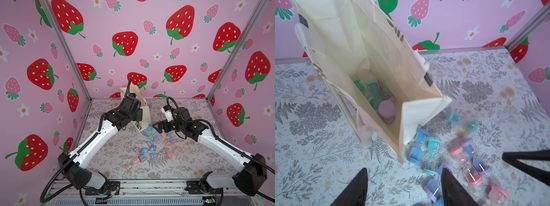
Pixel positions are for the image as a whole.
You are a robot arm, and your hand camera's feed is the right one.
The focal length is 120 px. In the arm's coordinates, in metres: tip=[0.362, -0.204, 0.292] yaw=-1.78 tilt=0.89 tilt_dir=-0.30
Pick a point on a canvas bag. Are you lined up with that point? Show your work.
Canvas bag: pixel (344, 59)
Going straight down, the gripper lands at: (395, 164)
Offset right in the picture: about -0.143 m
Offset up in the picture: about 0.236 m
Picture right, in the arm's axes = (cos(yaw), sin(yaw)) = (cos(-1.78), sin(-1.78)) = (-0.208, -0.978)
Picture up, in the arm's axes = (-sin(yaw), cos(yaw)) = (0.978, -0.208)
Move = offset right * picture right + offset up * picture up = -0.143 * (-0.208, -0.978) + 0.236 * (0.978, -0.208) = (0.261, 0.091) m
Target = tip + move = (0.362, -0.204) + (0.261, 0.091) = (0.623, -0.113) m
Distance to move = sqrt(0.261^2 + 0.091^2) = 0.276 m
Lined up (within 0.02 m)? 0.276 >= 0.02, so no
